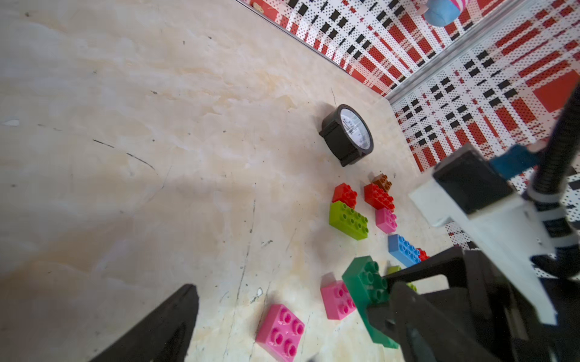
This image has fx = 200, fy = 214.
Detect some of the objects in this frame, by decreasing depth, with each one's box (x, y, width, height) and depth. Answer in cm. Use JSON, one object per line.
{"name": "brown toy brick", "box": [372, 174, 20, 18], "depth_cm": 41.2}
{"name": "red toy brick", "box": [364, 184, 31, 28], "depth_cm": 37.4}
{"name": "pink toy brick", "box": [375, 208, 23, 26], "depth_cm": 36.5}
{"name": "blue toy brick", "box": [388, 234, 32, 33], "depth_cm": 35.6}
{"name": "black round gauge", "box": [319, 104, 55, 63], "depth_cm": 35.6}
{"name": "red toy brick", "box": [332, 183, 26, 26], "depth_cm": 32.0}
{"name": "lime green toy brick", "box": [329, 201, 40, 39], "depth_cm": 28.8}
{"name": "pink toy brick", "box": [321, 281, 35, 39], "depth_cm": 22.9}
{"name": "lime green toy brick", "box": [342, 256, 56, 93], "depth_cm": 18.5}
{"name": "pink toy brick", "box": [256, 304, 48, 58], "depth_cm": 17.4}
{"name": "blue toy brick", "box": [489, 144, 51, 36], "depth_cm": 11.4}

